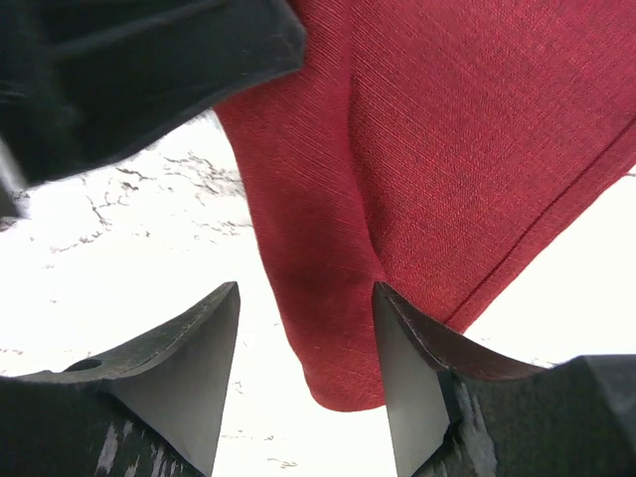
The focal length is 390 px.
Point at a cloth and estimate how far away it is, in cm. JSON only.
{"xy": [444, 133], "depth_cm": 16.2}
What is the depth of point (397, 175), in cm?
16.9
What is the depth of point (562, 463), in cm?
3.9
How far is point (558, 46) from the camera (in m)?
0.15
